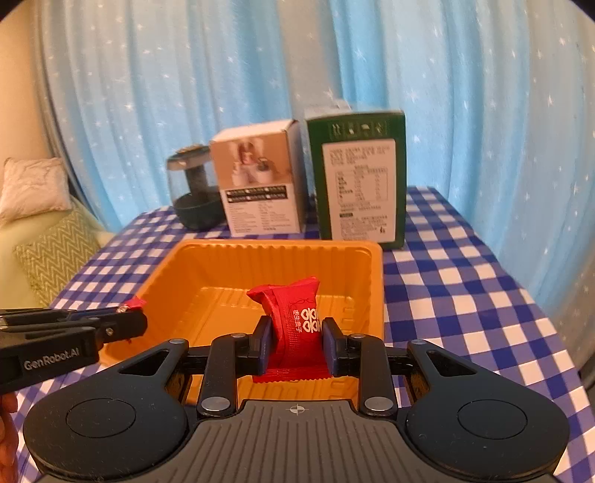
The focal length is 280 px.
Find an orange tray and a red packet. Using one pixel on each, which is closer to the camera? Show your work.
Orange tray: at (195, 295), depth: about 36.9 cm
Red packet: at (298, 356), depth: about 12.7 cm
Compare the depths: 12.7 < 36.9
Closer: red packet
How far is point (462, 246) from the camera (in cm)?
38.4
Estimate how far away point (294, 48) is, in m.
0.468
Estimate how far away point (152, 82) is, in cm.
68.0
